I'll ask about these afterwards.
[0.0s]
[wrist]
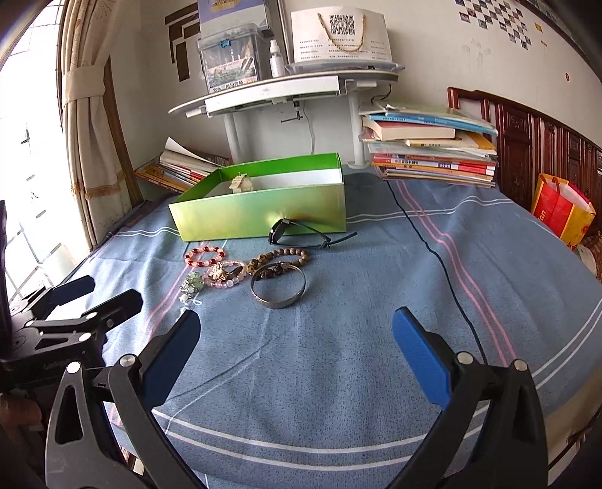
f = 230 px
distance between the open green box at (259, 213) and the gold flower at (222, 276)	11 cm.
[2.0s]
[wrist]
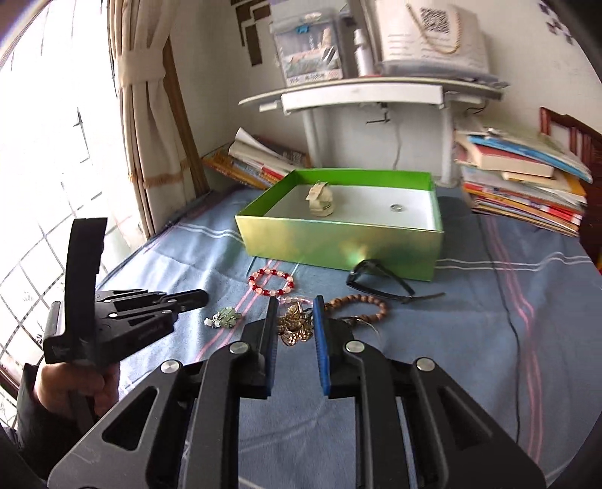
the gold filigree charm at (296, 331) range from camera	12 cm.
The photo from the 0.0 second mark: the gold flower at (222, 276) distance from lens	27 cm.
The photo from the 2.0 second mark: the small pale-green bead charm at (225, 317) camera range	26 cm.
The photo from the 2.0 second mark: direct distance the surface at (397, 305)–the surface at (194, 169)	59 cm.
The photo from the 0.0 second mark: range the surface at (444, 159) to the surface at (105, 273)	73 cm.
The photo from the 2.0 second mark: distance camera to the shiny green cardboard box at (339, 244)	28 cm.
